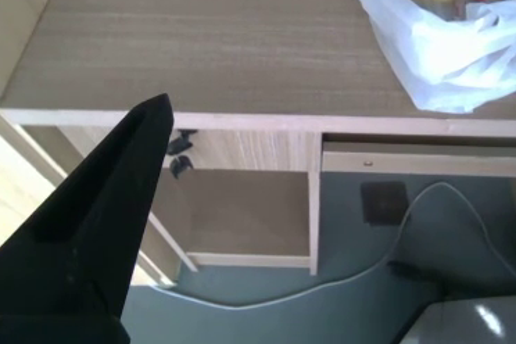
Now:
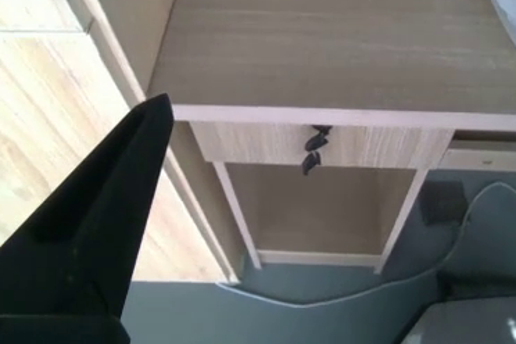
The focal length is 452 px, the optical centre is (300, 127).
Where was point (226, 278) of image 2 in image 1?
[156, 280]
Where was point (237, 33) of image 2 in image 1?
[103, 37]
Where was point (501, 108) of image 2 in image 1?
[355, 111]
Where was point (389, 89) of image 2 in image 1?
[244, 92]
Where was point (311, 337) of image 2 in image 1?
[242, 340]
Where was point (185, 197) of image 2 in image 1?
hidden
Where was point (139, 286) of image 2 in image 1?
hidden
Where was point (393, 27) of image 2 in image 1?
[261, 28]
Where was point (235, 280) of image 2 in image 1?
[169, 283]
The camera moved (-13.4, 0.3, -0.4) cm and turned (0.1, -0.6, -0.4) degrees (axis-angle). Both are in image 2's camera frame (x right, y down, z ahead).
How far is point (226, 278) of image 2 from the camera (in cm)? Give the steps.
Match in image 1: (156, 280)
Lens distortion: small
Without the rotation = (156, 280) rotated by (-0.1, 0.6, 0.4) degrees = (160, 279)
Shift in x = 160 - 226 = -66 px
Pixels from centre = 160 - 300 = -140 px
Depth = (focal length × move right - pixels from centre × move ahead) / shift = (452 × (-13.4) - (-140) × (-0.4)) / (-66) = (-6056.8 - 56) / (-66) = -6112.8 / (-66) = 92.6 cm
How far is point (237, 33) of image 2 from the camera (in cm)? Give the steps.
Match in image 1: (103, 37)
Lens distortion: small
Without the rotation = (103, 37) rotated by (-0.1, 0.6, 0.4) degrees = (109, 37)
Shift in x = 109 - 237 = -128 px
Pixels from centre = 109 - 300 = -191 px
Depth = (focal length × move right - pixels from centre × move ahead) / shift = (452 × (-13.4) - (-191) × (-0.4)) / (-128) = (-6056.8 - 76.4) / (-128) = -6133.2 / (-128) = 47.9 cm
